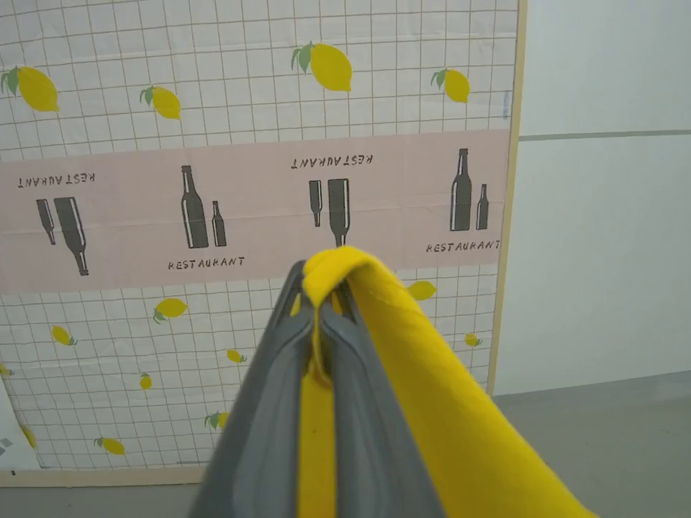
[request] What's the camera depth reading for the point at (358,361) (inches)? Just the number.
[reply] 2.9
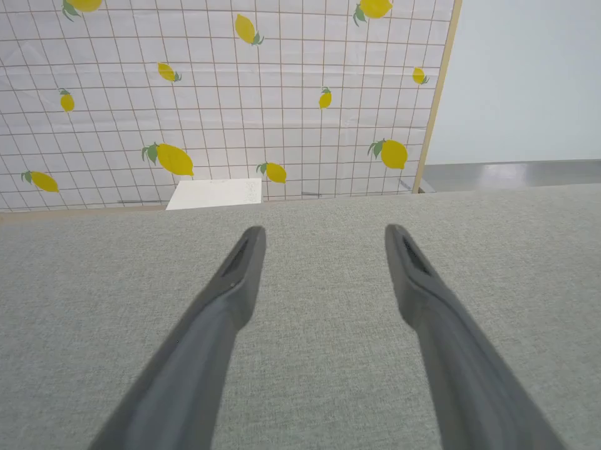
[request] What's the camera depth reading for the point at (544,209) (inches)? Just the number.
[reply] 13.0
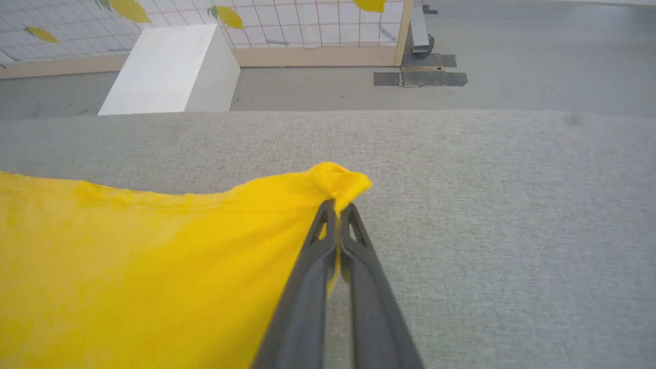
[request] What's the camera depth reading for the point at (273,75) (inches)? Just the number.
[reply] 29.9
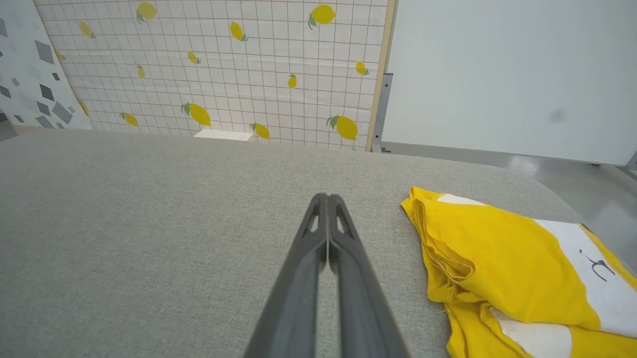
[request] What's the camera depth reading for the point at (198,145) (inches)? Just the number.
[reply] 17.4
